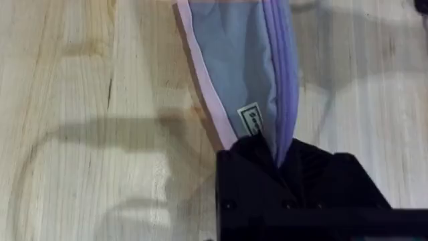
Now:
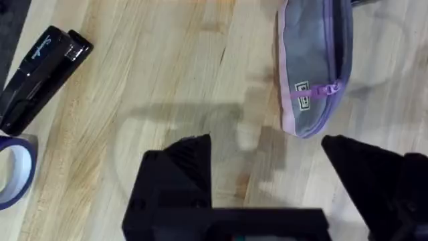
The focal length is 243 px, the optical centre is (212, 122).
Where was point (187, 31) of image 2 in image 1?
[38, 61]
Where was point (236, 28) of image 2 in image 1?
[124, 43]
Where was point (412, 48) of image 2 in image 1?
[369, 35]
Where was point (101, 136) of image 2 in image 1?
out of view
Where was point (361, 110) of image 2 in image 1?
[331, 130]
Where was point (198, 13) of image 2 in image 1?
[53, 28]
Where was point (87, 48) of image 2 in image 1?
out of view
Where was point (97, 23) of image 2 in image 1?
out of view
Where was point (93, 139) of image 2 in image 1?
out of view
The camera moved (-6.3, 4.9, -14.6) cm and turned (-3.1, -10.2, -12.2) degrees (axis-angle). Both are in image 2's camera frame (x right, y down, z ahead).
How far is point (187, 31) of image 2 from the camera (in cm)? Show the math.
In image 1: (38, 61)
Lens distortion: small
Without the rotation = (38, 61) rotated by (3.1, 10.2, 12.2) degrees = (110, 25)
Disparity in x = 110 − 187 = -77 px
Pixels from centre = 110 − 212 = -102 px
Depth = (focal length × move right − pixels from centre × move ahead) ÷ disparity = (243 × (-6.3) − (-102) × (-14.6)) ÷ (-77) = (-1530.9 − 1489.2) ÷ (-77) = -3020.1 ÷ (-77) = 39.2 cm
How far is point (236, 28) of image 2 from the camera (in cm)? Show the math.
In image 1: (124, 43)
Lens distortion: small
Without the rotation = (124, 43) rotated by (3.1, 10.2, 12.2) degrees = (188, 20)
Disparity in x = 188 − 236 = -48 px
Pixels from centre = 188 − 212 = -24 px
Depth = (focal length × move right − pixels from centre × move ahead) ÷ disparity = (243 × (-6.3) − (-24) × (-14.6)) ÷ (-48) = (-1530.9 − 350.4) ÷ (-48) = -1881.3 ÷ (-48) = 39.2 cm
